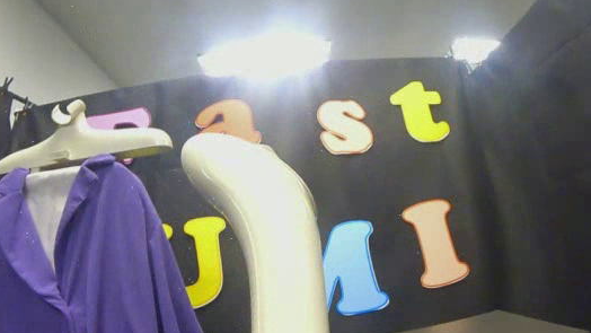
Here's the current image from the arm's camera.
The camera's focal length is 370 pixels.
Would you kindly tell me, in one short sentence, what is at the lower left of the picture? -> It is a purple garment on a hanger.
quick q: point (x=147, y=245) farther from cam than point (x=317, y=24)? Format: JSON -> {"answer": false}
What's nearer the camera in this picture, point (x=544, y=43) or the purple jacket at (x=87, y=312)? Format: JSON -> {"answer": "purple jacket at (x=87, y=312)"}
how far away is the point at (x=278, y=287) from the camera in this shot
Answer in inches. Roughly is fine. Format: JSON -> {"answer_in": 5}
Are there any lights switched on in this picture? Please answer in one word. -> Yes
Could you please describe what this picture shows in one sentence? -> A purple garment hangs on a pale hanger beside a curved, cream-coloured object, with colourful letters on a black backdrop and bright lights above.
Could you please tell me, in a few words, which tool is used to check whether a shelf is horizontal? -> A spirit level
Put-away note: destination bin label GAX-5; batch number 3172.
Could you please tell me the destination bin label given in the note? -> GAX-5
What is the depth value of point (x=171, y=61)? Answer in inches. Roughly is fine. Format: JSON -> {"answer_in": 130}
